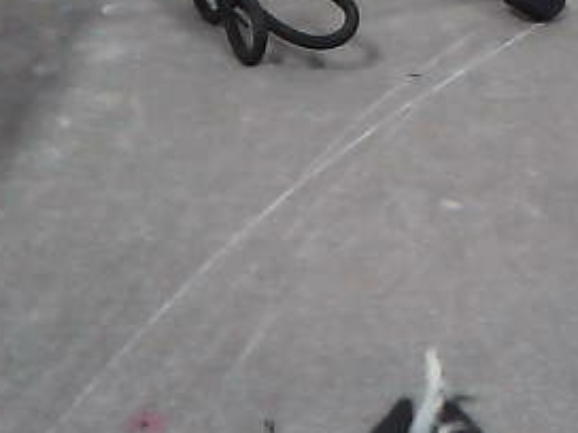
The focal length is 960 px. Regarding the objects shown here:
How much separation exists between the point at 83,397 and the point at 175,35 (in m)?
0.282

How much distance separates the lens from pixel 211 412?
0.292m

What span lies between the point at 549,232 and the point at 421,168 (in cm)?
6.9

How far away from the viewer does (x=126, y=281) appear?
0.350 m

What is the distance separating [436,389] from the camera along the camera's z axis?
0.274m

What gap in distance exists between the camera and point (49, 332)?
1.077 feet

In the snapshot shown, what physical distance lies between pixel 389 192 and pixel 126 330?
12.4 centimetres

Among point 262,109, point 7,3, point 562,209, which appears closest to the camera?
point 562,209

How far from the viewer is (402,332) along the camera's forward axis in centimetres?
31.7

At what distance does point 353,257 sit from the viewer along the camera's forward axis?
1.162 ft

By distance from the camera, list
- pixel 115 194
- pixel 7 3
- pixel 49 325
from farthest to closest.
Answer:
1. pixel 7 3
2. pixel 115 194
3. pixel 49 325

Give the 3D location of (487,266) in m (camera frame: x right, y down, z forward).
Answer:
(0.072, 0.018, 0.344)

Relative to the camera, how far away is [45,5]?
57.8 cm

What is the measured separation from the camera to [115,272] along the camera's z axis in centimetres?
35.4

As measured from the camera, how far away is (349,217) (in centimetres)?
37.7

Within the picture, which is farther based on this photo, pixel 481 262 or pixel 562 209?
pixel 562 209

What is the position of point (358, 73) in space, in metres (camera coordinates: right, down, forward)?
(0.035, -0.073, 0.491)

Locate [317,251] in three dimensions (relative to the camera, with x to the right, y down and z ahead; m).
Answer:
(0.011, 0.013, 0.358)

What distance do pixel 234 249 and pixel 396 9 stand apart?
0.829 feet

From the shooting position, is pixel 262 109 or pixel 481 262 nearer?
pixel 481 262

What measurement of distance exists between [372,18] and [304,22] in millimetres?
40

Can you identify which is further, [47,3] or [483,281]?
[47,3]

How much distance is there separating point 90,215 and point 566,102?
227mm
